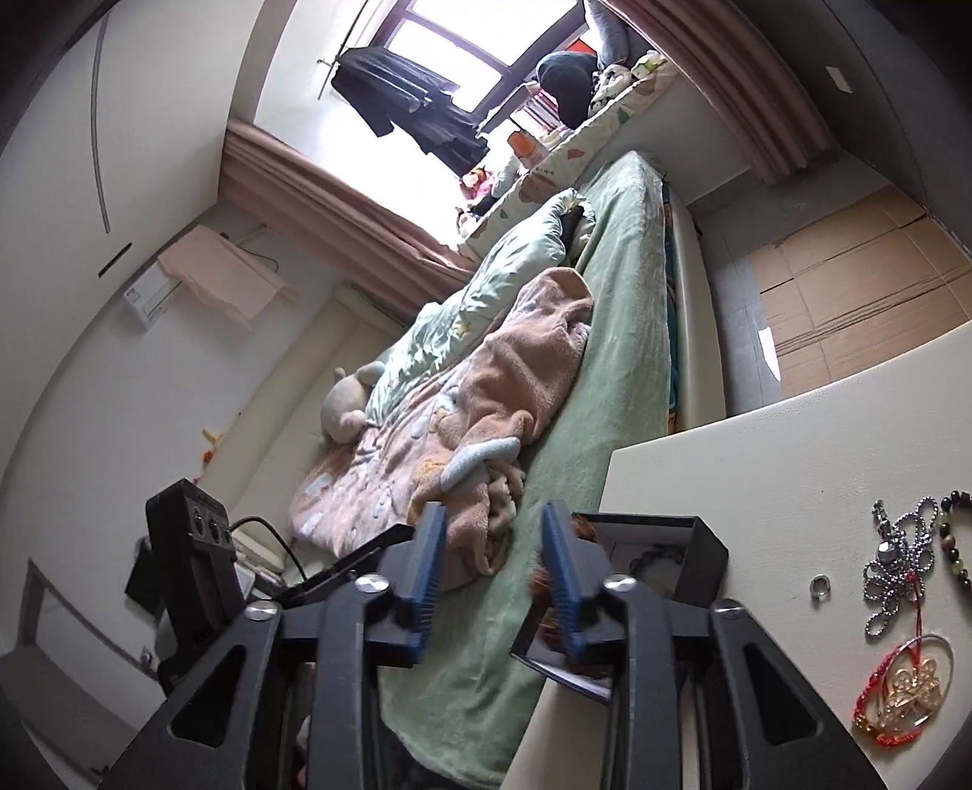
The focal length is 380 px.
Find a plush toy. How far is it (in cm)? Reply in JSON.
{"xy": [342, 412], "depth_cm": 153.1}
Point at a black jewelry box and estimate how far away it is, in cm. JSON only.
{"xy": [669, 552], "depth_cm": 21.9}
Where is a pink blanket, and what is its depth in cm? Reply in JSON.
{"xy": [474, 434], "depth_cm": 48.2}
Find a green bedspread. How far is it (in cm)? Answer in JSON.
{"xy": [460, 711], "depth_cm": 27.7}
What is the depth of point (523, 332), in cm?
54.7
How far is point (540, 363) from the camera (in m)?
0.510
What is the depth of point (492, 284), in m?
0.887
